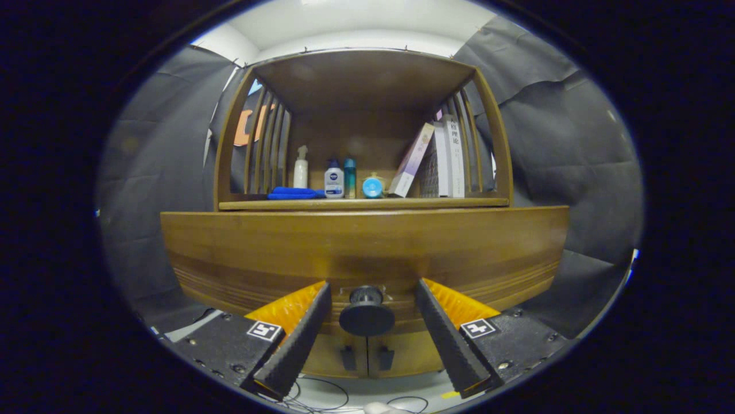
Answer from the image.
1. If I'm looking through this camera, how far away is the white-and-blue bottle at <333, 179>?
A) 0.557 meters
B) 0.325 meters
A)
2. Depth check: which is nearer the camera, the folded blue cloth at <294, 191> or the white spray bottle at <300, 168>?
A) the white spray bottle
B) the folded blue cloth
B)
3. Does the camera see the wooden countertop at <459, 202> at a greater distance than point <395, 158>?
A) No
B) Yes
A)
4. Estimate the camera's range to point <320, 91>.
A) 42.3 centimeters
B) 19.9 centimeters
A)
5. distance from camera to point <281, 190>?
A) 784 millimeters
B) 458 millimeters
B)
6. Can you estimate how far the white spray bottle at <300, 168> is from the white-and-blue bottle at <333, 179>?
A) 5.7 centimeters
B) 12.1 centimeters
B)
